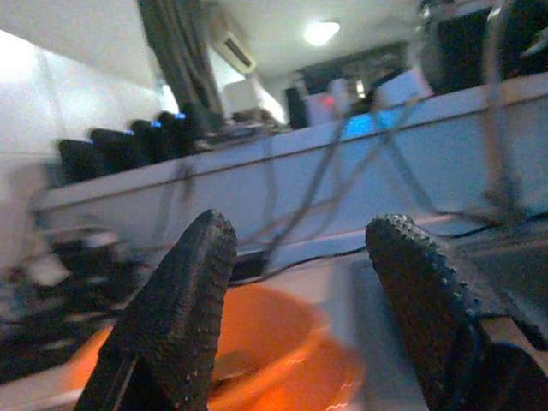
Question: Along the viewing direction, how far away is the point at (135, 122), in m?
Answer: roughly 0.728 m

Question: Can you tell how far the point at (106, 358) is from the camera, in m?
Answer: roughly 0.060 m

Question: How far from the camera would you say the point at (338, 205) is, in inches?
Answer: roughly 24.0 in

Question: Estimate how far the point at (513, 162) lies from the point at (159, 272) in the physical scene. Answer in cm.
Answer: roughly 62.9 cm

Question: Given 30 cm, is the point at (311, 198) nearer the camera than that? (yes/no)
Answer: no

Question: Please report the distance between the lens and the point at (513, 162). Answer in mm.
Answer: roughly 549 mm

